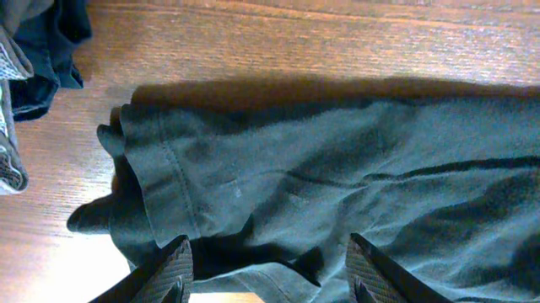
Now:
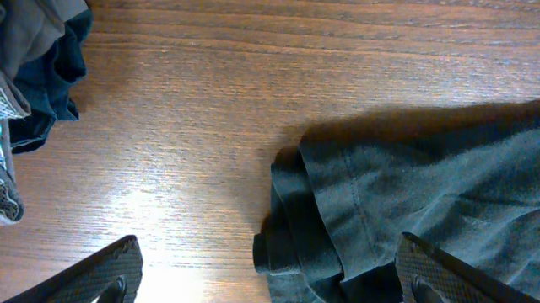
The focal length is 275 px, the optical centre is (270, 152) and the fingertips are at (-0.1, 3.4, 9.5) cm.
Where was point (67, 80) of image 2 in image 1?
[71, 40]
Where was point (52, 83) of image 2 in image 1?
[55, 45]
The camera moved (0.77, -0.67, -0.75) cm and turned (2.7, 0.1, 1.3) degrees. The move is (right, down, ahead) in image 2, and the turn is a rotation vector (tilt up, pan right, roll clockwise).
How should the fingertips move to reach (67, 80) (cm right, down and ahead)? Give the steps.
In image 1: (71, 40)
Lens distortion: small
With the camera's turn undone = (71, 40) rotated by (-2.7, -0.1, -1.3) degrees = (71, 59)
Parallax in y = 59 - 80 = -21 px
Pixels from centre = 59 - 152 = -93 px
Depth = (focal length · move down - pixels from centre · move ahead) / parallax = (275 · (-0.67) - (-93) · (-0.75)) / (-21) = (-184.25 - 69.75) / (-21) = -254 / (-21) = 12.1 cm
Right of the camera ≈ -9.1 cm
Down from the camera ≈ -3.2 cm
From the fingertips = (right, down, depth) - fingertips = (-9.1, -3.2, 12.1) - (-0.1, 3.4, 9.5) = (-9.0, -6.6, 2.6) cm
Is that point where the fingertips would close? no
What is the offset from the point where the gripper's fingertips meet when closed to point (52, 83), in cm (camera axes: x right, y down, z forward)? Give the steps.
In image 1: (55, 45)
Lens distortion: small
With the camera's turn undone = (55, 45) rotated by (-2.7, -0.1, -1.3) degrees = (56, 64)
Parallax in y = 64 - 83 = -19 px
Pixels from centre = 64 - 152 = -88 px
Depth = (focal length · move down - pixels from centre · move ahead) / parallax = (275 · (-0.67) - (-88) · (-0.75)) / (-19) = (-184.25 - 66) / (-19) = -250.25 / (-19) = 13.2 cm
Right of the camera = (x - centre x) · depth / focal length = (52 - 270) · 13.2 / 275 = -10.5 cm
Down from the camera = (y - centre y) · depth / focal length = (83 - 152) · 13.2 / 275 = -3.3 cm
From the fingertips = (right, down, depth) - fingertips = (-10.5, -3.3, 13.2) - (-0.1, 3.4, 9.5) = (-10.4, -6.7, 3.7) cm
Is that point where the fingertips would close? no
